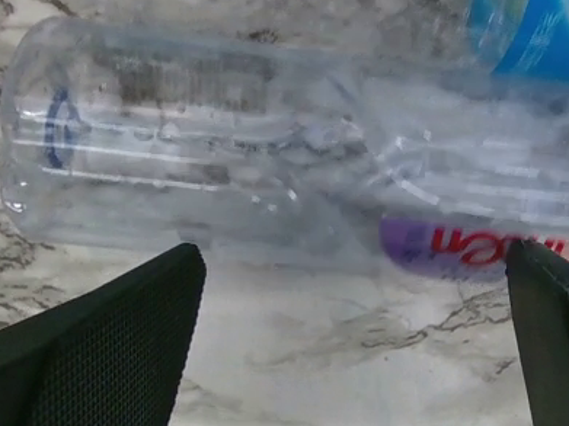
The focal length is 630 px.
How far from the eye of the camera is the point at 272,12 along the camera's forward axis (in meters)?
0.184

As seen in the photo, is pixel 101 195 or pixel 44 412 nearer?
pixel 44 412

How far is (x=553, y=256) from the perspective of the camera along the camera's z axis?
4.90 inches

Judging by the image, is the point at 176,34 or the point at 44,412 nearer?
the point at 44,412

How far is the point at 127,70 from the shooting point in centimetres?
18.9

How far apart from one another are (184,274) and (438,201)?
89 millimetres

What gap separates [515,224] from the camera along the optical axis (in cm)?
18.7

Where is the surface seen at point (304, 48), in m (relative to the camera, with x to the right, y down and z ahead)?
(0.006, -0.049, 0.186)

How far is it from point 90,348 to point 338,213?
0.359 feet

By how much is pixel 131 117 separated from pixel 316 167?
0.056 meters

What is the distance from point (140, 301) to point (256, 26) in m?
0.100

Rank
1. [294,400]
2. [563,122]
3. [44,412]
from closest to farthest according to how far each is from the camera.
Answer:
[44,412], [563,122], [294,400]

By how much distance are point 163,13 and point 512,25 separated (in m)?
0.100

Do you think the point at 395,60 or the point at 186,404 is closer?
the point at 395,60

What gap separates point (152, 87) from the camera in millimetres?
190

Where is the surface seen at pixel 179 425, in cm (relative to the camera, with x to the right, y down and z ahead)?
(-3.2, 6.7, 20.9)

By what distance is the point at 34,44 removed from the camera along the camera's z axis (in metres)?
0.188

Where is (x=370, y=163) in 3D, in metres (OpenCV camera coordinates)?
(0.027, -0.015, 0.192)

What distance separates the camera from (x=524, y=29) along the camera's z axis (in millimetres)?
134

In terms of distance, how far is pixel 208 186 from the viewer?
0.639 feet

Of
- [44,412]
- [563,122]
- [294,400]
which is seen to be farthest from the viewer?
[294,400]

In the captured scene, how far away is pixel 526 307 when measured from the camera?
129 millimetres

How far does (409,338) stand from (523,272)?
0.077 meters
